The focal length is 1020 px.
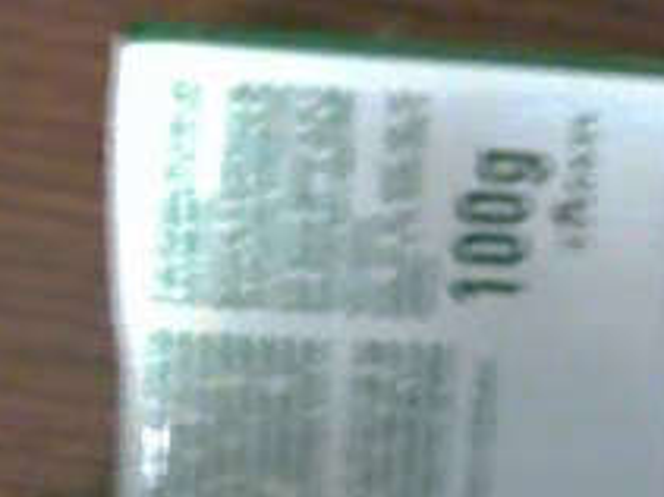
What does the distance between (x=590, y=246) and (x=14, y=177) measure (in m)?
0.056

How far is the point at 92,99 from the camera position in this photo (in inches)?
3.87

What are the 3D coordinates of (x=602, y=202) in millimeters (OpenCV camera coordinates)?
(20, -3, 73)

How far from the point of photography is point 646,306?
7.4cm

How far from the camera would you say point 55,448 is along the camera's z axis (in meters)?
0.102

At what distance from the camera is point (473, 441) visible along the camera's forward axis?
7.4cm

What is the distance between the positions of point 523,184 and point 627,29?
0.036 m

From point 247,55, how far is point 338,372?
0.023 m

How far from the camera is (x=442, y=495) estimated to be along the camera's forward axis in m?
0.074

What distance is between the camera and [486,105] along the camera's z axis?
0.235 ft

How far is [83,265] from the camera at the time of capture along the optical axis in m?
0.100

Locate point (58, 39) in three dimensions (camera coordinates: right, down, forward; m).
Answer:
(-0.026, -0.020, 0.097)

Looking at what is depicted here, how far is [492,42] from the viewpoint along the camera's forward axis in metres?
0.099

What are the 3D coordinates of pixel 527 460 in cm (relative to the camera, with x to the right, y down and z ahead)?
(1.4, 1.5, 7.5)

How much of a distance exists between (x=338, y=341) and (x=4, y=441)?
0.046 metres

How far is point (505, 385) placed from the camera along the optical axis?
7.4 cm
